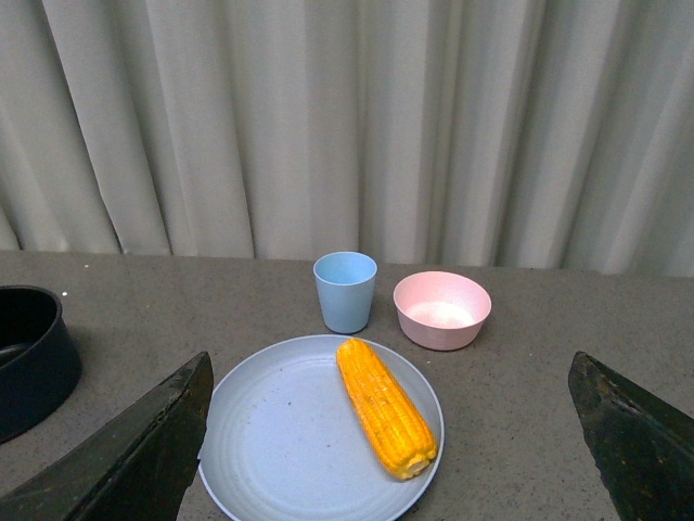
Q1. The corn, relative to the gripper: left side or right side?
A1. right

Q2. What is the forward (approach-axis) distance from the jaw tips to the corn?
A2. ~16.2 cm

